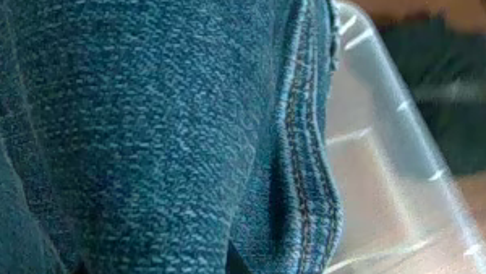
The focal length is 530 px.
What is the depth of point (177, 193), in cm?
7.3
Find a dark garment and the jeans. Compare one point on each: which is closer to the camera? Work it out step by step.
Dark garment: pixel (441, 55), depth: about 50.6 cm
Jeans: pixel (156, 4), depth: about 8.0 cm
Comparison: 8.0 < 50.6
Closer to the camera: jeans
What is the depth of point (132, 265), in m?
0.069
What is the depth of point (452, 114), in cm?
48.9
